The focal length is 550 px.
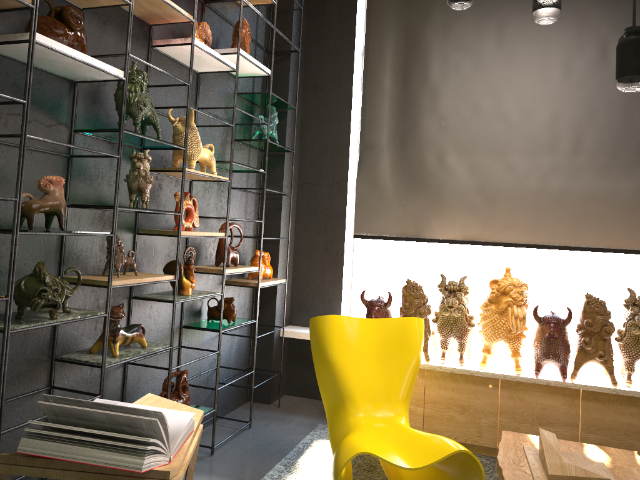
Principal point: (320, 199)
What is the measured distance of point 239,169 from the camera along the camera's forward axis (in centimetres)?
370

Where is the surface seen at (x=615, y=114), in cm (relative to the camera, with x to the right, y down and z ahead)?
(207, -60, 387)

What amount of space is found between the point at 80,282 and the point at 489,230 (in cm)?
285

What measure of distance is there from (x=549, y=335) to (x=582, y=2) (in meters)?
2.40

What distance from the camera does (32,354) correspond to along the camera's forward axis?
230 cm

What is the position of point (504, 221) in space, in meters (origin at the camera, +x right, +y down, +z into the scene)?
(1.35, 0.16, 4.05)

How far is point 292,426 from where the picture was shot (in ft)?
12.4

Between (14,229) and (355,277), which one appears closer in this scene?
(14,229)

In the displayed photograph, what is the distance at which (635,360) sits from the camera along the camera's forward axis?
321cm

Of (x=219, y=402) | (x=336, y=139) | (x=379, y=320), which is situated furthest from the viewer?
(x=336, y=139)

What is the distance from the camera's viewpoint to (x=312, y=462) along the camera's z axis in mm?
3179

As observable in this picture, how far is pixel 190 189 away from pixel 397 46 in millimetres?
2101

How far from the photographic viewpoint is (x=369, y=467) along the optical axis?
3160 millimetres

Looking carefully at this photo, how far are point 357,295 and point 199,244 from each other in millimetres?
1656

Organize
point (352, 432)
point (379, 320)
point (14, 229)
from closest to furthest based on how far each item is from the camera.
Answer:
1. point (14, 229)
2. point (352, 432)
3. point (379, 320)

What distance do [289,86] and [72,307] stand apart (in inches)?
97.7

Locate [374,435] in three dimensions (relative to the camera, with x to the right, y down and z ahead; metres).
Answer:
(0.26, 1.12, 2.64)

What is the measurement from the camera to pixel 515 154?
4.06 metres

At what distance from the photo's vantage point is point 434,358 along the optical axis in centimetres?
371

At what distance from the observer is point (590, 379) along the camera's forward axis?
11.0 ft

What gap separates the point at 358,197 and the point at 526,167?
1.28 metres

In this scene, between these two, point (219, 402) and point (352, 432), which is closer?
point (352, 432)

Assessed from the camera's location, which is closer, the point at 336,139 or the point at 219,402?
the point at 219,402
